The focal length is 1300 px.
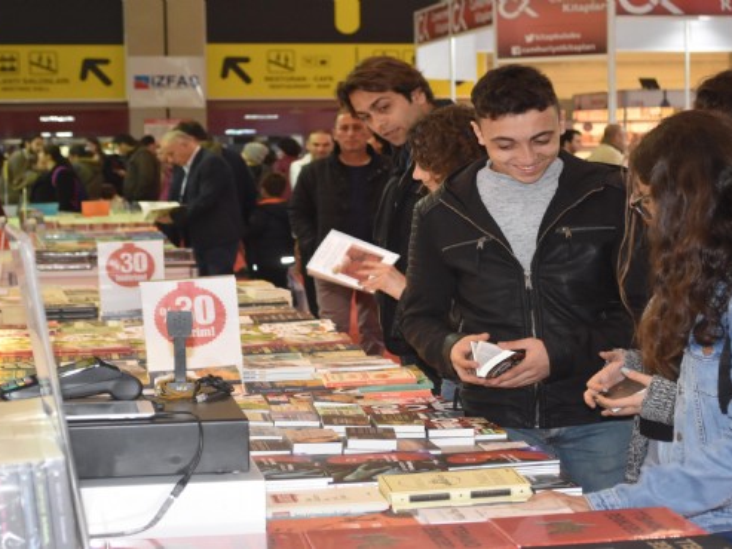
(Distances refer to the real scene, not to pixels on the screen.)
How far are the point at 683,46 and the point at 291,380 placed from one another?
35.1ft

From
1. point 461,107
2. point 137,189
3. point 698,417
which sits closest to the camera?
point 698,417

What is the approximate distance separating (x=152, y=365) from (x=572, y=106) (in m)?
15.9

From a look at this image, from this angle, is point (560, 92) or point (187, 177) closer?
point (187, 177)

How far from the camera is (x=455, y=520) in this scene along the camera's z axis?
1.80 meters

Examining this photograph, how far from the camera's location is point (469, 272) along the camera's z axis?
298 cm

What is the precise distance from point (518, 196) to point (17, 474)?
1.94 m

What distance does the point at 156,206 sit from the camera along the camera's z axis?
30.7 ft

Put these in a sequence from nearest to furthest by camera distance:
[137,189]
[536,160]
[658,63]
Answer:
1. [536,160]
2. [137,189]
3. [658,63]

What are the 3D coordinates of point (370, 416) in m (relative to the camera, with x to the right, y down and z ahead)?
(0.01, 0.29, 2.66)

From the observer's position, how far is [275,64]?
757 inches

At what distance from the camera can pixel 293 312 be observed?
4652 millimetres

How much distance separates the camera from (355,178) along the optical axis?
21.4ft

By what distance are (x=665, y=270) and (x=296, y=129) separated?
796 inches

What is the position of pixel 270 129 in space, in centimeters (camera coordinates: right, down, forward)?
(-160, -244, 2192)

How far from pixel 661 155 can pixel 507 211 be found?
105 centimetres

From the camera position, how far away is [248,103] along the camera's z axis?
1937 cm

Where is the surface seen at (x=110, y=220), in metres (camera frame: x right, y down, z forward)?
(-1.81, -0.39, 9.28)

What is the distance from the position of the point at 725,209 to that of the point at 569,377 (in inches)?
41.8

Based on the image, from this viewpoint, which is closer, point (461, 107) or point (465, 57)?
point (461, 107)

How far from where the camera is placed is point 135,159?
12650mm

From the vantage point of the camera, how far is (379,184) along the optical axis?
6.38m

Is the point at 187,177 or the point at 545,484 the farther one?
the point at 187,177
